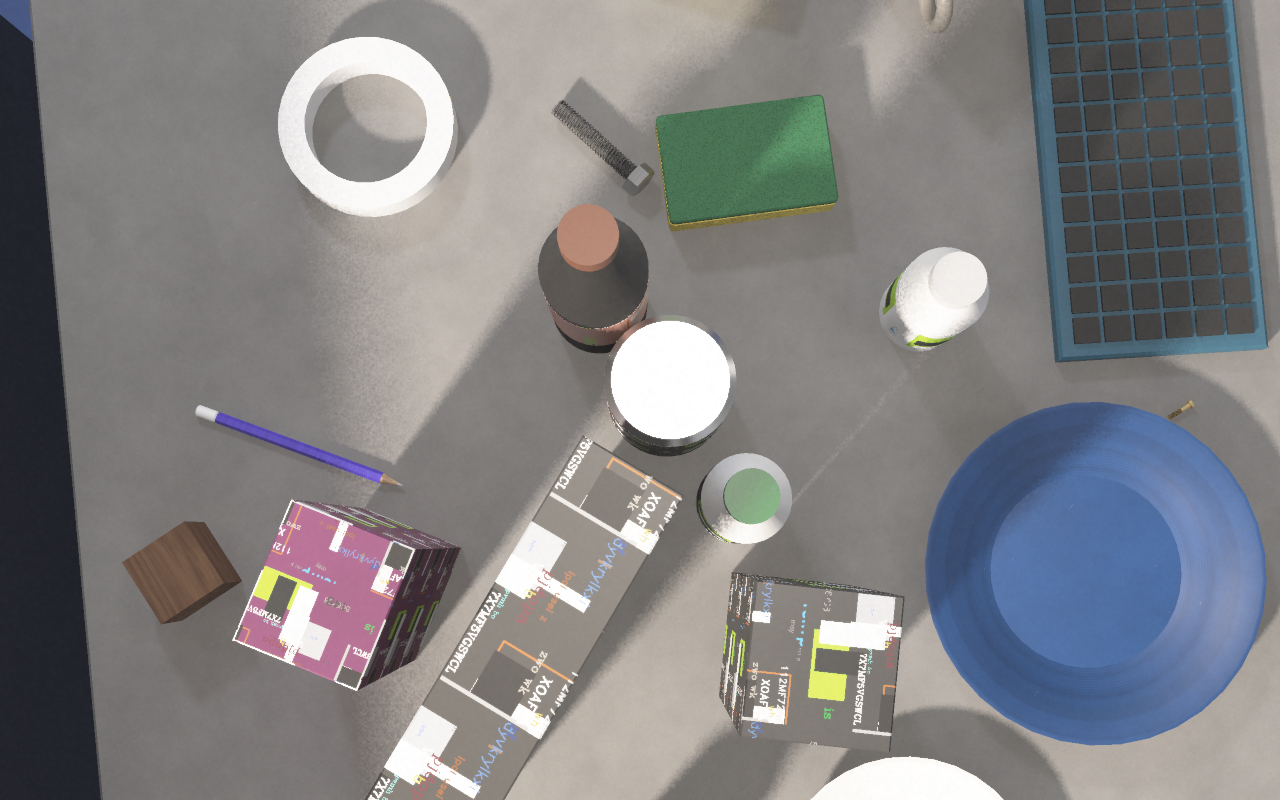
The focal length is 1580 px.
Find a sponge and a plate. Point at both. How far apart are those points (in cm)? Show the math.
Sponge: at (746, 162), depth: about 96.8 cm
Plate: at (1095, 573), depth: about 97.0 cm
Gap in the image plane: about 33.2 cm
Depth gap = 97.0 - 96.8 = 0.2 cm
Straight-line distance = sqrt(gap in the image plane^2 + depth gap^2) = sqrt(33.2^2 + 0.2^2) = 33.2 cm
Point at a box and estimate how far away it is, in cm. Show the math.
Location: (531, 632)
Opposite edges: (474, 617), (575, 677)
Size in pixels = sqrt((575 - 474)^2 + (677 - 617)^2) = 117 px
Physical size: about 5.0 cm
Distance = focal length * physical size / size in pixels = 1580 * 5.0 / 117 = 67.5 cm
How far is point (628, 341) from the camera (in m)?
0.88
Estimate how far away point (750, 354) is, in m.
0.99
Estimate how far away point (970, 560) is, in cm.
96.6
